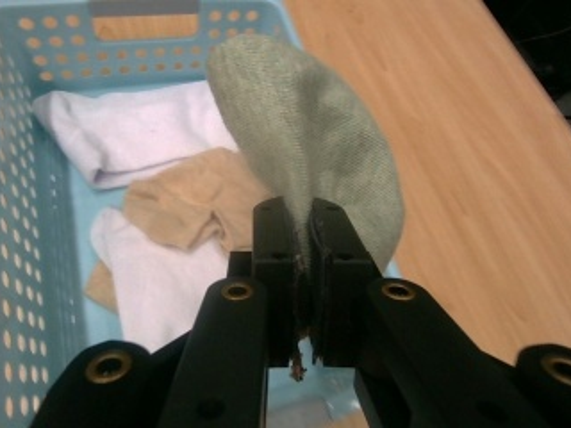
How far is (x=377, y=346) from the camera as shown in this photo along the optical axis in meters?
0.067

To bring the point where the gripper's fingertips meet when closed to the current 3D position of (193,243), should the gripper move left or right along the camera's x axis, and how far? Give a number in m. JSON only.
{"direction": "left", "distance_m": 0.063}

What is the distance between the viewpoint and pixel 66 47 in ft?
0.903

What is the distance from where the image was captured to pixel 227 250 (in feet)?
0.884

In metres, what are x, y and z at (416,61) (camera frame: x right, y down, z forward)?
(0.145, -0.170, 0.443)

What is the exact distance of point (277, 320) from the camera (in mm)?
78

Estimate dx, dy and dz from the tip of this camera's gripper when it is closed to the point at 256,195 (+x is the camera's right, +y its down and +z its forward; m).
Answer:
(-0.023, -0.023, 0.183)

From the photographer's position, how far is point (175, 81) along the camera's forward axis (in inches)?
13.25

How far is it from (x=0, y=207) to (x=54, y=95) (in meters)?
0.132

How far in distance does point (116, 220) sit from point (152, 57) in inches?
5.55

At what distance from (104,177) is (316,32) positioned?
0.915ft

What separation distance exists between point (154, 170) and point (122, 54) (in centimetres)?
9.7

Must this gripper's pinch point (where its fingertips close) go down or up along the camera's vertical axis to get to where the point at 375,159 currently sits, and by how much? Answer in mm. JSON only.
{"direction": "up", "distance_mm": 22}

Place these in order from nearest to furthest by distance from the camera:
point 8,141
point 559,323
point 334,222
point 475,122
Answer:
point 334,222
point 8,141
point 559,323
point 475,122

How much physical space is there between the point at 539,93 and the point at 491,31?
0.101 meters

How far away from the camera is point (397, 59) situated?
1.430ft

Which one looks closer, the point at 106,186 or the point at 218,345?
the point at 218,345

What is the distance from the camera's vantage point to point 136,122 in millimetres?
301

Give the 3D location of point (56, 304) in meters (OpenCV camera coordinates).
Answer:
(-0.149, 0.059, 0.239)

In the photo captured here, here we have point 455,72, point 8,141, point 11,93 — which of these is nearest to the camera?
point 8,141

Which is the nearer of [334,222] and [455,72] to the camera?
[334,222]

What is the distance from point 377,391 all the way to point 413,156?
33.9 cm

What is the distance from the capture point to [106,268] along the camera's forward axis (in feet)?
0.827

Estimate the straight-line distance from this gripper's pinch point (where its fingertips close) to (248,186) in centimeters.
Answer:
18.8

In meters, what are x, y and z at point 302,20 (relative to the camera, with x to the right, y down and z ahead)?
(0.018, -0.212, 0.426)

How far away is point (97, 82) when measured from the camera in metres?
0.309
